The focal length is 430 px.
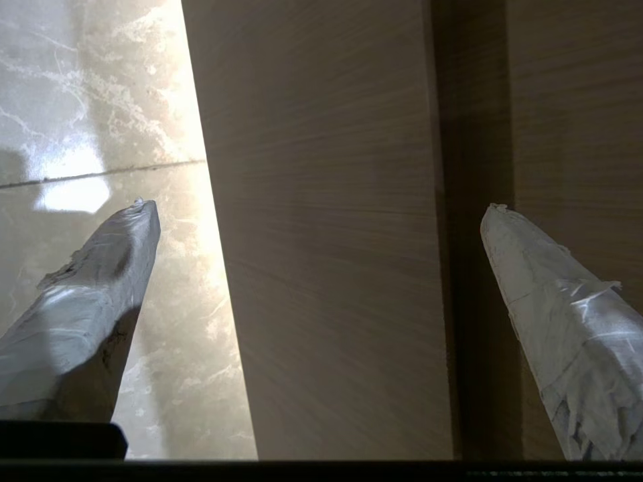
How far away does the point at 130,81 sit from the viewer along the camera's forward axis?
0.534 metres

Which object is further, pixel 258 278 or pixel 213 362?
pixel 213 362

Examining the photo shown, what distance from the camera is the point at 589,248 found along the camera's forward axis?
12.7 centimetres

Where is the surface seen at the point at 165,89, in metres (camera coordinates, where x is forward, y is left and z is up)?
(0.558, 0.205, 0.201)

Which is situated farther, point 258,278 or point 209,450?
point 209,450

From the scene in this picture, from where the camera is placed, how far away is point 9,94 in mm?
465

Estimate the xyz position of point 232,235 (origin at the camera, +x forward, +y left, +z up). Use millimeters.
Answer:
(373, 77, 5)

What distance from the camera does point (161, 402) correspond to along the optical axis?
23.14 inches

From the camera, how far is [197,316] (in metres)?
0.607

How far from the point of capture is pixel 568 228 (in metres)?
0.130

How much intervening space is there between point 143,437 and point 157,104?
17.85 inches

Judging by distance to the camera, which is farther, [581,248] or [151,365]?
[151,365]

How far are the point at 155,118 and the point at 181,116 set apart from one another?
0.034m

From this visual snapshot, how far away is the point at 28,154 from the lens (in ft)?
1.577

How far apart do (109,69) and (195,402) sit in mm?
463

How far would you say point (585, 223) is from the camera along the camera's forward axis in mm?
127

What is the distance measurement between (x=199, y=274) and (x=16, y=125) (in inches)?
11.28
